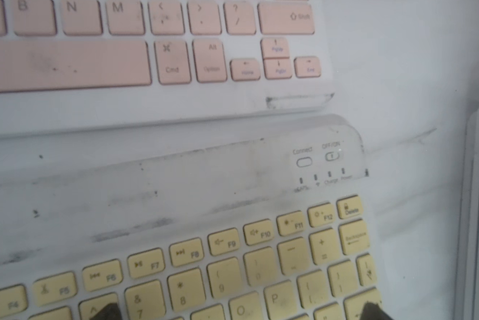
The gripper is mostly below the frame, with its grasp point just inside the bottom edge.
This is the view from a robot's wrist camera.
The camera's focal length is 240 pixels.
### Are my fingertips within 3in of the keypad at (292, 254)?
yes

